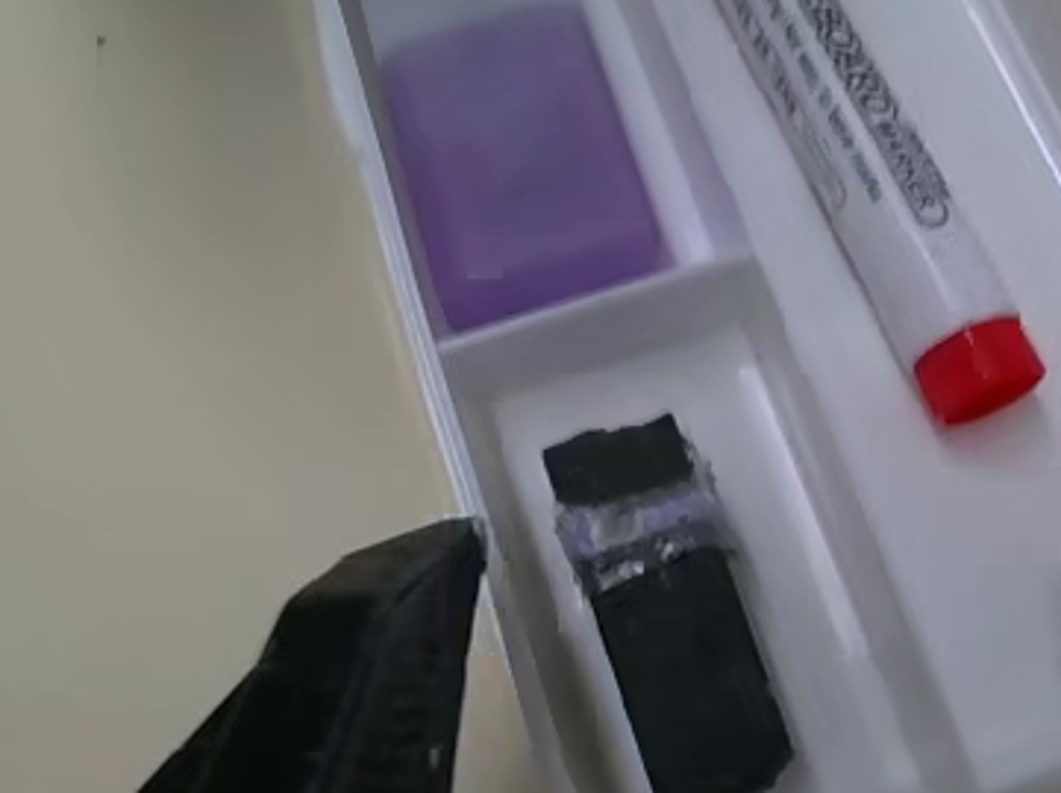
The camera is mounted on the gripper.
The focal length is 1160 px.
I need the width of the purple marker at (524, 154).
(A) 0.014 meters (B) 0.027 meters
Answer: (B)
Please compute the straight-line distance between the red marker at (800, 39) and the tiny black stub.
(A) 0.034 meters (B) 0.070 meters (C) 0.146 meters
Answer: (B)
